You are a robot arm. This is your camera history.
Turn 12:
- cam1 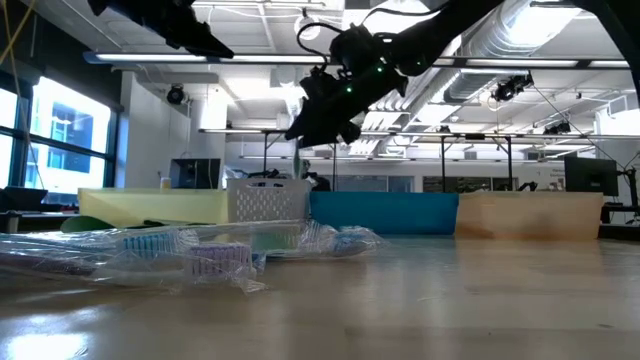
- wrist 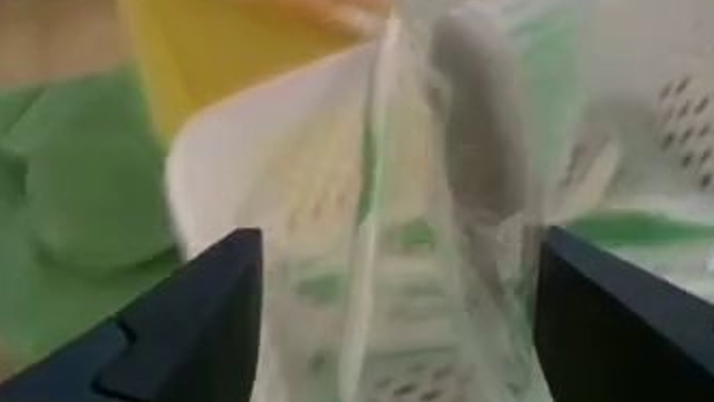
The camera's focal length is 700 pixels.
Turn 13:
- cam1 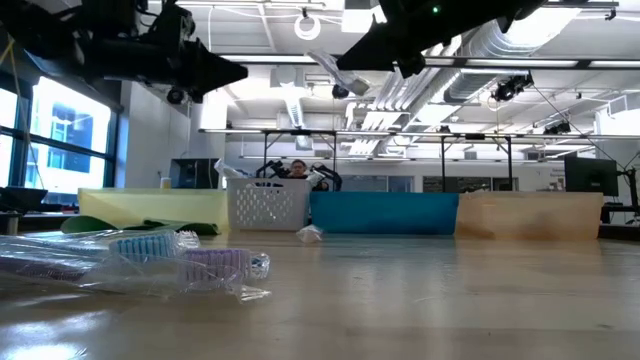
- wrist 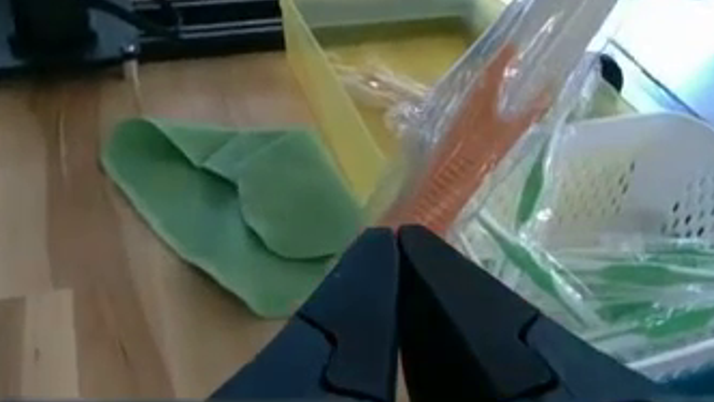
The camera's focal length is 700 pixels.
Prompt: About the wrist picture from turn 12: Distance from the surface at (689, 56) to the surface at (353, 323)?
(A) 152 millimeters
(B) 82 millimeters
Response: (A)

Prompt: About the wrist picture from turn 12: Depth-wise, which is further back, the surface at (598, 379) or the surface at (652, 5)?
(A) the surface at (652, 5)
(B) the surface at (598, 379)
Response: (A)

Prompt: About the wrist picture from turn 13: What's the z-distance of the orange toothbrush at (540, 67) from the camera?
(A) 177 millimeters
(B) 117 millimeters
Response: (B)

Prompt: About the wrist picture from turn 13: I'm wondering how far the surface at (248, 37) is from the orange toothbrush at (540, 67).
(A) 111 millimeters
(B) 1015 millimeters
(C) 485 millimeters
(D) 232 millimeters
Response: (C)

